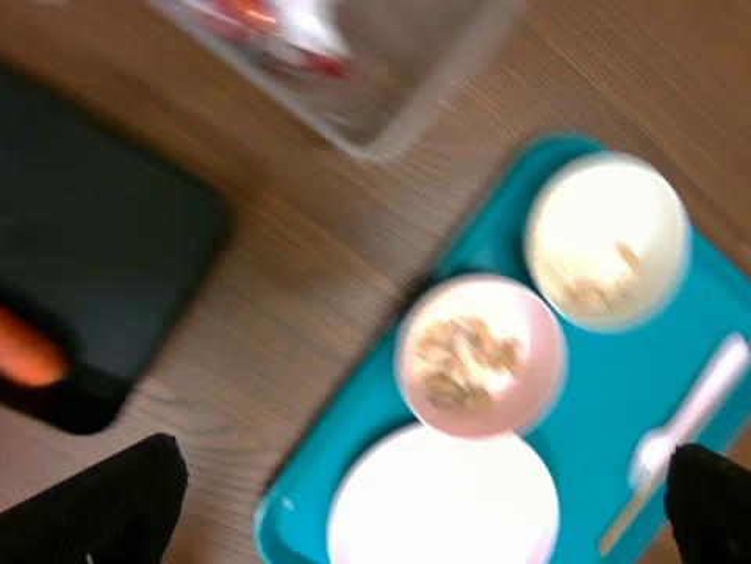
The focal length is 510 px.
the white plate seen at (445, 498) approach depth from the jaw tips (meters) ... 0.228
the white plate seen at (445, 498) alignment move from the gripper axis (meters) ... 0.015 right / 0.272 down
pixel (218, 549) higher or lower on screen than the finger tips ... lower
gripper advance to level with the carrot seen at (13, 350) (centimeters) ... 20.2
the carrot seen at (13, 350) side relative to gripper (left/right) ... left
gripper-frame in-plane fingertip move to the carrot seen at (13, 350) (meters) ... 0.268 left / 0.110 down
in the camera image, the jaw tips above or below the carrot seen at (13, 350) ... below
